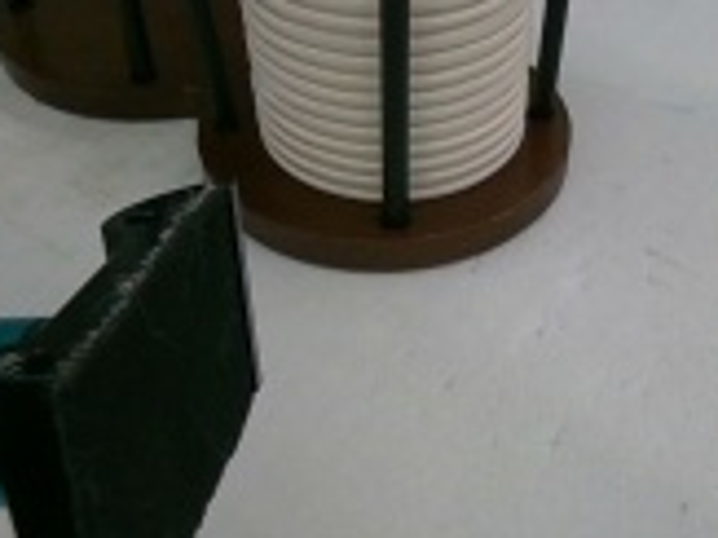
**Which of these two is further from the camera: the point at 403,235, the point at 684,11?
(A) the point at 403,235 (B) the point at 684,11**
B

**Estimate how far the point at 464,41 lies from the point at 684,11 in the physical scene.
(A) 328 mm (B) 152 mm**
B

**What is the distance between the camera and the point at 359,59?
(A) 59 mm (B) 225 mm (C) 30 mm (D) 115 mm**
B

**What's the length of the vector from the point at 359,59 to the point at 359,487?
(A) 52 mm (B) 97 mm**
B

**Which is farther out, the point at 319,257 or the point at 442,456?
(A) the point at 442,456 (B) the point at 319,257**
B

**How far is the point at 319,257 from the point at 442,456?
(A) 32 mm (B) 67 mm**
B

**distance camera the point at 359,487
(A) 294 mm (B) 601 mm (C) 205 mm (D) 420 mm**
C

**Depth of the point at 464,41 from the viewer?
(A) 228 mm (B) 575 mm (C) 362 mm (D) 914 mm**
A

